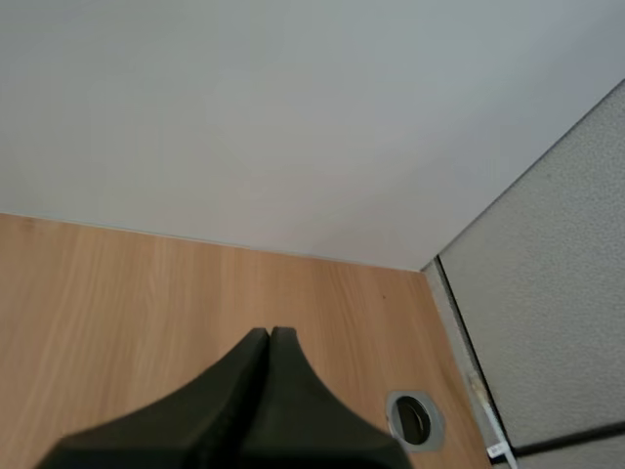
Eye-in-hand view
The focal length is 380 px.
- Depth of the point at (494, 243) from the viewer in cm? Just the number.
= 48.7
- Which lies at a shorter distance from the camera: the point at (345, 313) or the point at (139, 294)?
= point at (139, 294)
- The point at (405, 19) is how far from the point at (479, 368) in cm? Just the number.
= 42.9
